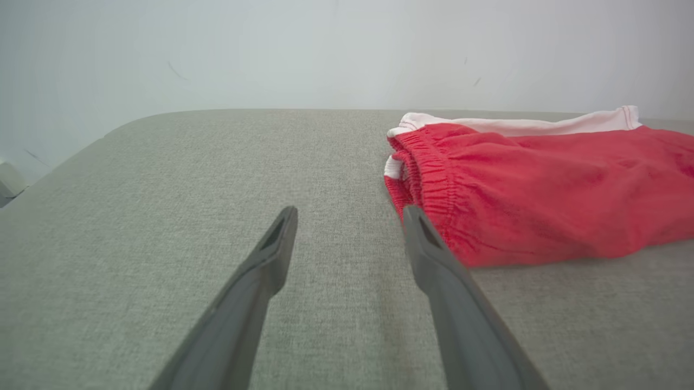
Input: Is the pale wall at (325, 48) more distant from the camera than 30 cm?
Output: Yes
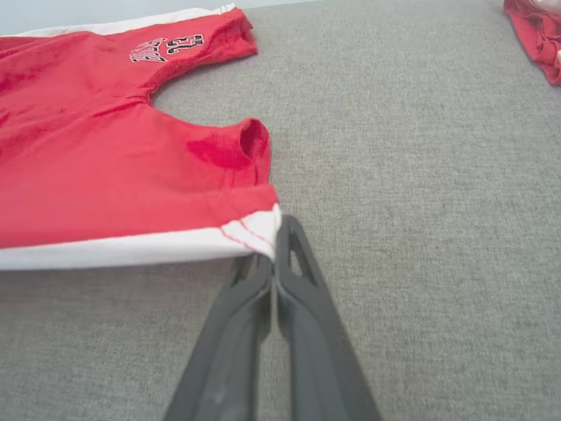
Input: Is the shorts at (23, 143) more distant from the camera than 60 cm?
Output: No
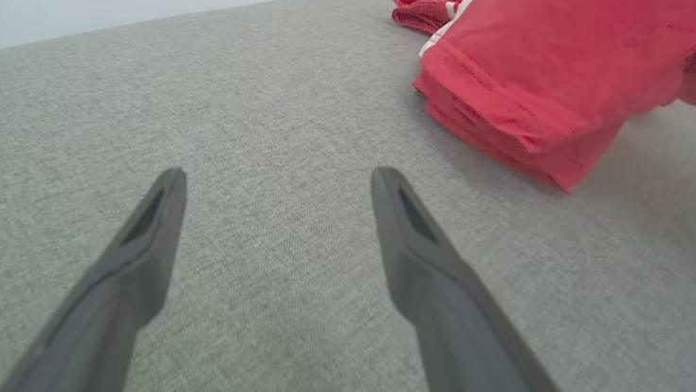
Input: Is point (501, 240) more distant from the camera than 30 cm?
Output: No
